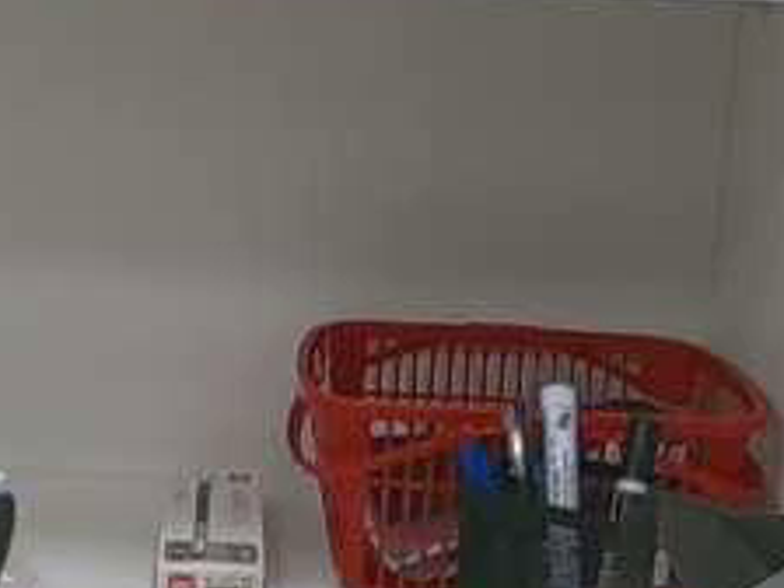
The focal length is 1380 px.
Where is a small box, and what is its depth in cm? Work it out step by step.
Location: (211, 561)
Edge pixels: (159, 539), (264, 539)
Size in pixels = 264 - 159 = 105 px
Physical size ≈ 5.7 cm
Distance = focal length · physical size / size in pixels = 1380 · 5.7 / 105 = 74.9 cm
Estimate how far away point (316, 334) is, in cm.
83.3
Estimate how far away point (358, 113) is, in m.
0.859
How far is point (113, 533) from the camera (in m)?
0.815
